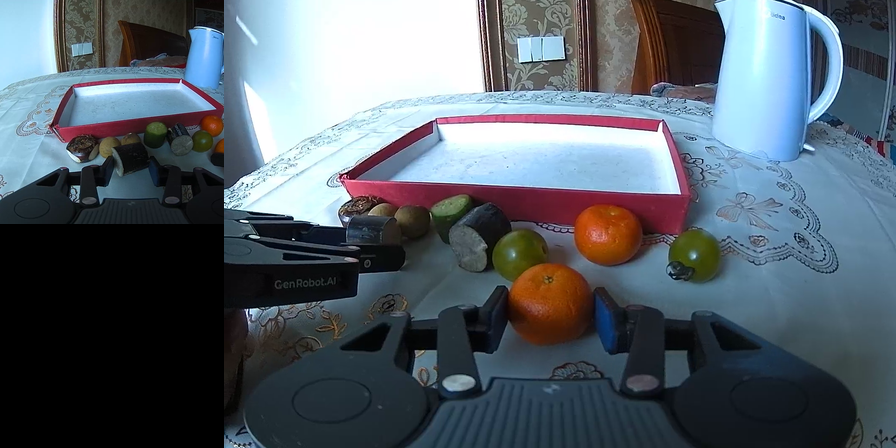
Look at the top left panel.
Can you tell whether the green cucumber chunk at pixel (x=155, y=135) is broader than 1 cm?
(A) No (B) Yes

B

Pick the farther one: the red tray at pixel (x=112, y=129) or the patterned tablecloth at pixel (x=19, y=112).
(A) the red tray (B) the patterned tablecloth

B

Give the depth of the green cucumber chunk at pixel (x=155, y=135) relative to the camera.
(A) 35.8 cm (B) 10.2 cm (C) 19.1 cm (D) 5.5 cm

C

